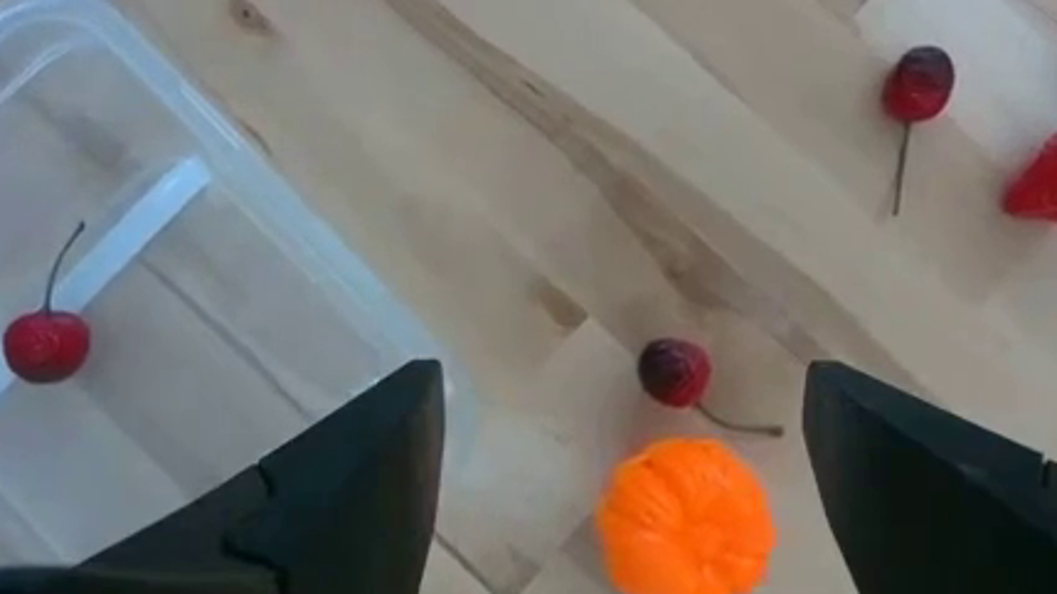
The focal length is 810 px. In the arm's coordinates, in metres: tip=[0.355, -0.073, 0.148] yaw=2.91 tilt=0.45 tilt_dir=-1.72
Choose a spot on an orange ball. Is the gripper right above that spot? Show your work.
Orange ball: pixel (686, 528)
Going straight down, the gripper lands at: (622, 359)
Gap right in the picture ≈ 0.017 m
Gap up in the picture ≈ -0.046 m
Picture right, in the arm's axes = (cos(yaw), sin(yaw)) = (cos(2.91), sin(2.91)) = (-0.973, 0.230)
Picture up, in the arm's axes = (-sin(yaw), cos(yaw)) = (-0.230, -0.973)
Move = gap right * picture right + gap up * picture up = 0.017 * (-0.973, 0.230) + (-0.046) * (-0.230, -0.973) = (-0.006, 0.049) m
Target = tip + move = (0.355, -0.073) + (-0.006, 0.049) = (0.349, -0.024) m
Distance to move = sqrt((-0.006)^2 + 0.049^2) = 0.049 m
Lined up (within 0.02 m)? 0.049 >= 0.02, so no
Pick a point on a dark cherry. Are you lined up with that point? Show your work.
Dark cherry: pixel (673, 373)
Going straight down, the gripper lands at: (622, 359)
Gap right in the picture ≈ 0.015 m
Gap up in the picture ≈ -0.004 m
Picture right, in the arm's axes = (cos(yaw), sin(yaw)) = (cos(2.91), sin(2.91)) = (-0.973, 0.230)
Picture up, in the arm's axes = (-sin(yaw), cos(yaw)) = (-0.230, -0.973)
Move = gap right * picture right + gap up * picture up = 0.015 * (-0.973, 0.230) + (-0.004) * (-0.230, -0.973) = (-0.014, 0.007) m
Target = tip + move = (0.355, -0.073) + (-0.014, 0.007) = (0.341, -0.066) m
Distance to move = sqrt((-0.014)^2 + 0.007^2) = 0.016 m
Lined up (within 0.02 m)? 0.016 < 0.02, so yes
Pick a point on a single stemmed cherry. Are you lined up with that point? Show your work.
Single stemmed cherry: pixel (45, 341)
Going straight down, the gripper lands at: (622, 359)
Gap right in the picture ≈ -0.175 m
Gap up in the picture ≈ 0.004 m
Picture right, in the arm's axes = (cos(yaw), sin(yaw)) = (cos(2.91), sin(2.91)) = (-0.973, 0.230)
Picture up, in the arm's axes = (-sin(yaw), cos(yaw)) = (-0.230, -0.973)
Move = gap right * picture right + gap up * picture up = -0.175 * (-0.973, 0.230) + 0.004 * (-0.230, -0.973) = (0.169, -0.044) m
Target = tip + move = (0.355, -0.073) + (0.169, -0.044) = (0.524, -0.117) m
Distance to move = sqrt(0.169^2 + (-0.044)^2) = 0.175 m
Lined up (within 0.02 m)? 0.175 >= 0.02, so no
